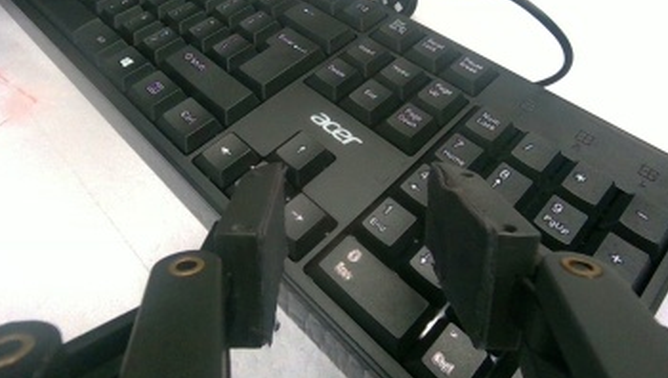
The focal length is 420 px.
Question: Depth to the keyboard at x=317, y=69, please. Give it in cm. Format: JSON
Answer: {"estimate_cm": 17.7}

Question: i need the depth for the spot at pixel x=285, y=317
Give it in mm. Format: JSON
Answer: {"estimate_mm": 134}

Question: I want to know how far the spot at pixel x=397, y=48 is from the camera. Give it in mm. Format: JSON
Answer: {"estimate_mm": 181}

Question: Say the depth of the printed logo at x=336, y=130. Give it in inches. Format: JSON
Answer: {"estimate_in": 6.2}

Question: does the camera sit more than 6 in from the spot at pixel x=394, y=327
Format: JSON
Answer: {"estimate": false}

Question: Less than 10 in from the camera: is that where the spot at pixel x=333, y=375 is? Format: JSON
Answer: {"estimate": true}

